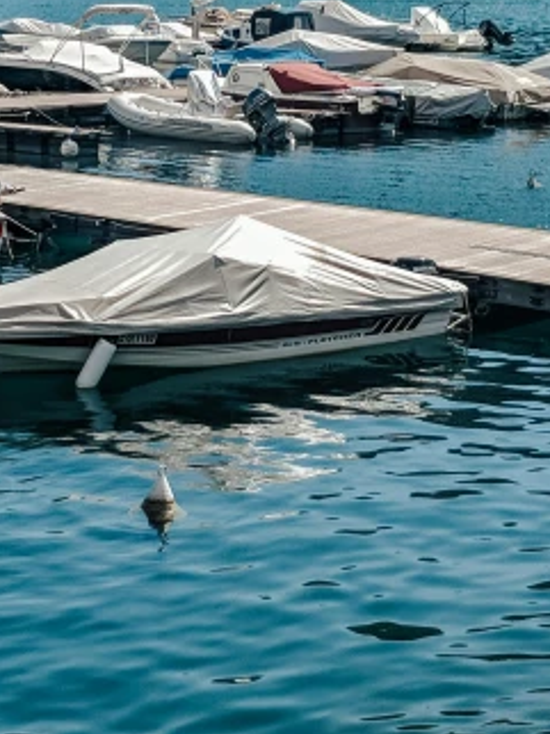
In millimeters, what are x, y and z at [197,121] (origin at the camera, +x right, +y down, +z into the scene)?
(-2197, -6981, 46304)

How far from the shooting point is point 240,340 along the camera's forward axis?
2008 cm

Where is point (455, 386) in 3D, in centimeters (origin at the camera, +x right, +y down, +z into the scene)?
(225, 23, 2080)

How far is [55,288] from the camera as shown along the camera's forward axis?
1962cm

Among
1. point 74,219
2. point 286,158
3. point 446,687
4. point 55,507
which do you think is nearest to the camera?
point 446,687

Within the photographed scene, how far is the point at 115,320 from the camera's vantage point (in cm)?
1919

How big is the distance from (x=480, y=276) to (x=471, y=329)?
0.97 metres

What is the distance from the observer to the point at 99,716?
1150cm

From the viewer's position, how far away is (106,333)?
62.8ft

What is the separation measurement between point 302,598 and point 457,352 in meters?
9.12

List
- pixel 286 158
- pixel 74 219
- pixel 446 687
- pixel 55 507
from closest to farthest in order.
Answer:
1. pixel 446 687
2. pixel 55 507
3. pixel 74 219
4. pixel 286 158

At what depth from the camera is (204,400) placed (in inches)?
768

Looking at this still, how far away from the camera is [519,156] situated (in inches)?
1809

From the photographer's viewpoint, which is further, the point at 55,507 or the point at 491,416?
the point at 491,416

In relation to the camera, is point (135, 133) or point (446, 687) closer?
point (446, 687)

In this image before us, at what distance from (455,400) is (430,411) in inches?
25.5

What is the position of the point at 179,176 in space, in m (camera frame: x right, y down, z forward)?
(-2.36, -4.70, 40.23)

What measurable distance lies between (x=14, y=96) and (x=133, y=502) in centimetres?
3557

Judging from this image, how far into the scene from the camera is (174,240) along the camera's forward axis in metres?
20.6

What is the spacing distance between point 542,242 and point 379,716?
15172 mm

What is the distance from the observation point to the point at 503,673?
1234 centimetres

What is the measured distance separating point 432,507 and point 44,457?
4252 mm

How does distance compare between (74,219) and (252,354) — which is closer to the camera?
(252,354)
